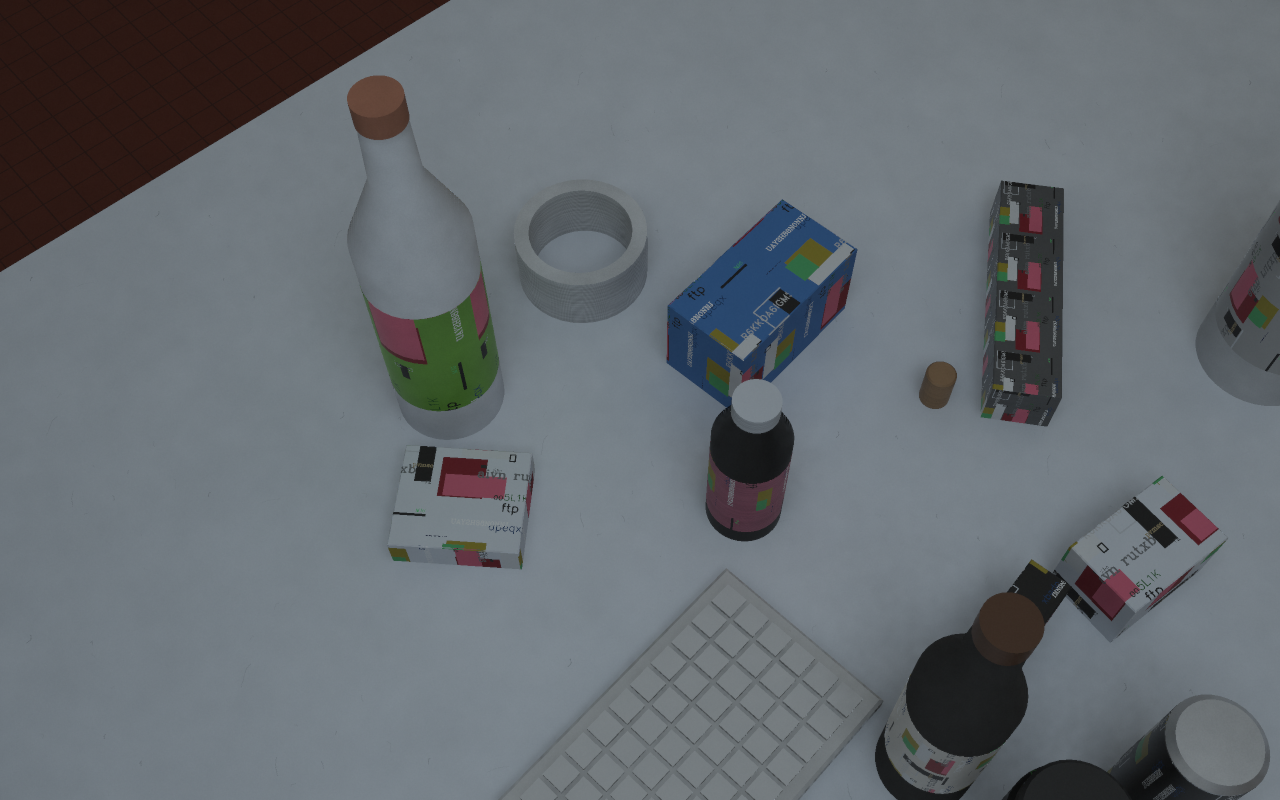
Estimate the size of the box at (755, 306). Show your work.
True span ≈ 14.3 cm
Endpoints: (686, 376), (830, 232)
Span in pixels = √((830 − 686)² + (376 − 232)²) = 204 px
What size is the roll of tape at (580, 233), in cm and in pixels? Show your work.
True span ≈ 10.9 cm
Endpoints: (580, 179), (580, 322)
Span in pixels = 322 − 179 = 143 px
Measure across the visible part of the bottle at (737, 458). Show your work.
True span ≈ 4.9 cm
Endpoints: (709, 456), (789, 464)
Span in pixels = √((789 − 709)² + (464 − 456)²) = 80 px
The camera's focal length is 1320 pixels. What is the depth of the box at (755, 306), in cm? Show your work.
Distance from the camera = focal length × true span / span in pixels = 1320 × 14.3 / 204 = 92.5 cm
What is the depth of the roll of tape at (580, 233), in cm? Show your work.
Distance from the camera = focal length × true span / span in pixels = 1320 × 10.9 / 143 = 100.6 cm
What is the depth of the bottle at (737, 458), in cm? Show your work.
Distance from the camera = focal length × true span / span in pixels = 1320 × 4.9 / 80 = 80.9 cm
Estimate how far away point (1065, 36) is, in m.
1.125
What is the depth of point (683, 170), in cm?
105.2
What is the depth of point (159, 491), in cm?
90.9
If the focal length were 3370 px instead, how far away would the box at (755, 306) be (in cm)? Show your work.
Distance from the camera = focal length × true span / span in pixels = 3370 × 14.3 / 204 = 236.2 cm
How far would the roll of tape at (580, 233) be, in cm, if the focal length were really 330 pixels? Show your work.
Distance from the camera = focal length × true span / span in pixels = 330 × 10.9 / 143 = 25.2 cm
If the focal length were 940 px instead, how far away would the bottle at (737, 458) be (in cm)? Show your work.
Distance from the camera = focal length × true span / span in pixels = 940 × 4.9 / 80 = 57.6 cm
